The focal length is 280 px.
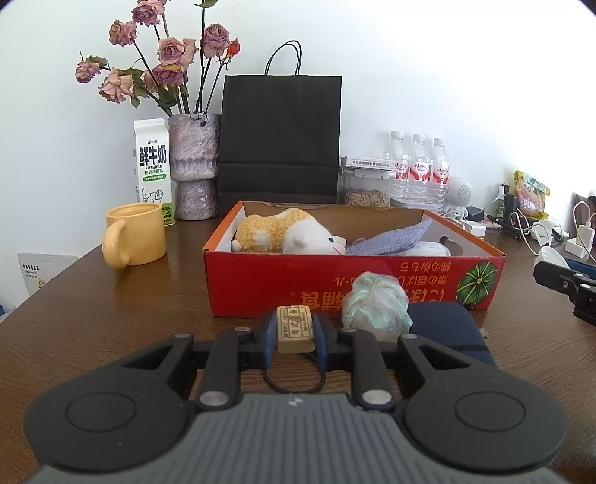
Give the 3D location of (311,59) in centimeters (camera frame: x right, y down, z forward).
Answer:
(4.0, -47.5, 58.1)

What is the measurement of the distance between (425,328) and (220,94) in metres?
0.66

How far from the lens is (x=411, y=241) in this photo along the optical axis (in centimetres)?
27.9

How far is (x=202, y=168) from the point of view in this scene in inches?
21.99

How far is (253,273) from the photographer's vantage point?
245 mm

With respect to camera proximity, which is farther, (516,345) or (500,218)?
(500,218)

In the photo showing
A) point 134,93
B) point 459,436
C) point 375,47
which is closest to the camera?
point 459,436

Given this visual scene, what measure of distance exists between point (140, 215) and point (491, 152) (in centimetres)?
92.0

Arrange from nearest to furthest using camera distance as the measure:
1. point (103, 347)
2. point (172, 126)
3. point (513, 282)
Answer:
point (103, 347), point (513, 282), point (172, 126)

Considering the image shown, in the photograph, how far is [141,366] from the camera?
0.07 m

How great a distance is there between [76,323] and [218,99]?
58.6 cm

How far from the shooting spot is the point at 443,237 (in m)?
0.40

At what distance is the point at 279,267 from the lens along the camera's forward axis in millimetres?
243

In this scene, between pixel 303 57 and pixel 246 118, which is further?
pixel 303 57

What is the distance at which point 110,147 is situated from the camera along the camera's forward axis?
2.054 feet

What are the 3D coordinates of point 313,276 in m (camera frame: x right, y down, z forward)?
(0.015, 0.025, 0.248)

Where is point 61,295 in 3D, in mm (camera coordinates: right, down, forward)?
(-311, 61, 266)

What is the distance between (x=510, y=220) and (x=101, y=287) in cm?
99.3

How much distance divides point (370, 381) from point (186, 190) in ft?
1.98

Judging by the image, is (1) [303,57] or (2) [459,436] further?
(1) [303,57]

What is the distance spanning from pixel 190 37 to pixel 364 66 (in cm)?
46.8

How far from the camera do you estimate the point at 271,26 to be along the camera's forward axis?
1.781ft

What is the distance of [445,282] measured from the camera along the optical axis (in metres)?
0.26
